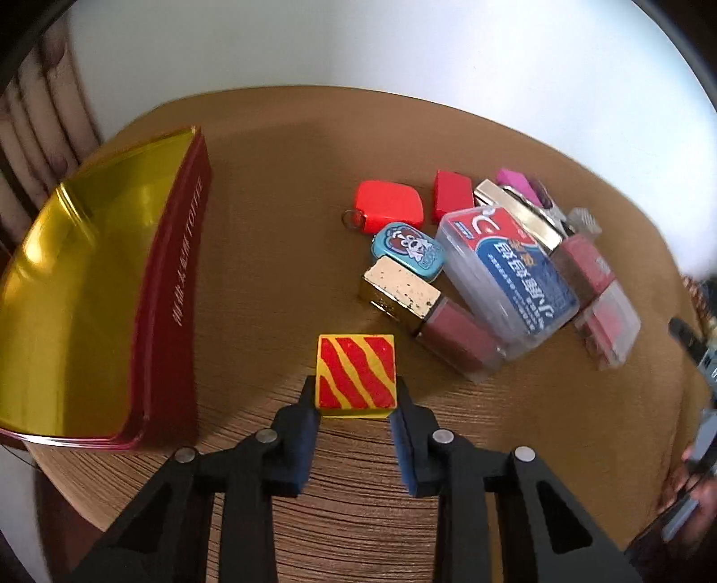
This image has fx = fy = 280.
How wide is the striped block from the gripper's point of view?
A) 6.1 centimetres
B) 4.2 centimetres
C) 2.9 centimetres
C
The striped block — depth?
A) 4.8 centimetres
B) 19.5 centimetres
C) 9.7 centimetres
C
